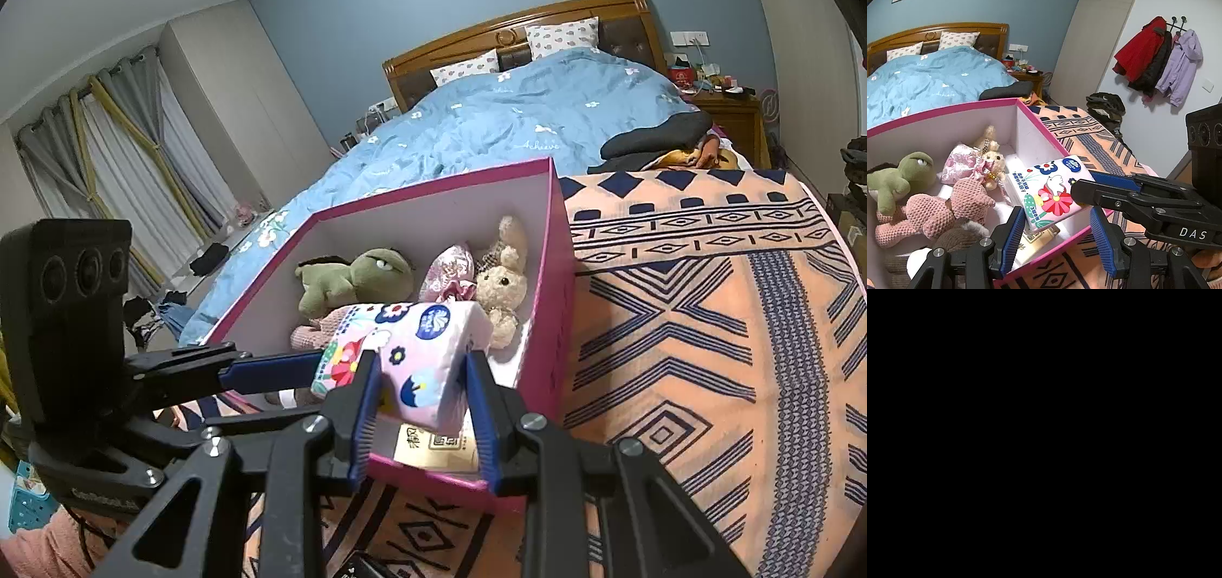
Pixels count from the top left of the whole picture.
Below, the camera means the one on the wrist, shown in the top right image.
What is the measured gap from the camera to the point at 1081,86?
186.6 centimetres

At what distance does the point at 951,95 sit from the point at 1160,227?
865 millimetres

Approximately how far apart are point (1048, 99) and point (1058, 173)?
7.986ft

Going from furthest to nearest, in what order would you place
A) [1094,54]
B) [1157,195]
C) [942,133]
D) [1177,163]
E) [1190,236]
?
1. [1094,54]
2. [1177,163]
3. [942,133]
4. [1157,195]
5. [1190,236]

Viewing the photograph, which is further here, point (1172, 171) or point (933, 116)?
point (1172, 171)

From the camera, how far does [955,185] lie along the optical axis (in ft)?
0.581

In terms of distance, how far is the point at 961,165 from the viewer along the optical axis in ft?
0.726

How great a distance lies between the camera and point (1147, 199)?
9.0 centimetres

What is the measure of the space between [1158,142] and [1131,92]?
524 millimetres

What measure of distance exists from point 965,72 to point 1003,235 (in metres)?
1.340

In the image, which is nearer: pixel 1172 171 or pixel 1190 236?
pixel 1190 236

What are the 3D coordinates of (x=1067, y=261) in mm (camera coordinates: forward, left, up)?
(184, -29, -156)

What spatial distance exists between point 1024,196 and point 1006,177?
1.01 inches

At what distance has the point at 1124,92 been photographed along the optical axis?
141.9cm

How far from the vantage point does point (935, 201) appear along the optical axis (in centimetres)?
16.1

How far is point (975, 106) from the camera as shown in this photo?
0.797 ft

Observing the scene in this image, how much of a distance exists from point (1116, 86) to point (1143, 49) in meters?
0.520

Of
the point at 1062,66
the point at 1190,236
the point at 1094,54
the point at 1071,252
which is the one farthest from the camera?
the point at 1062,66

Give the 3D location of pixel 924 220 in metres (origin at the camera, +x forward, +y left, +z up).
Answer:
(0.132, 0.133, -0.075)

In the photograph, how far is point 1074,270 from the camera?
17.3 centimetres

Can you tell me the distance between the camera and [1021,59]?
195.4cm

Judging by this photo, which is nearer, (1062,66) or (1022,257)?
(1022,257)

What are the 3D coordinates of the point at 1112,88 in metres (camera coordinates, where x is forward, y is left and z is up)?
(1.535, -0.672, 0.594)
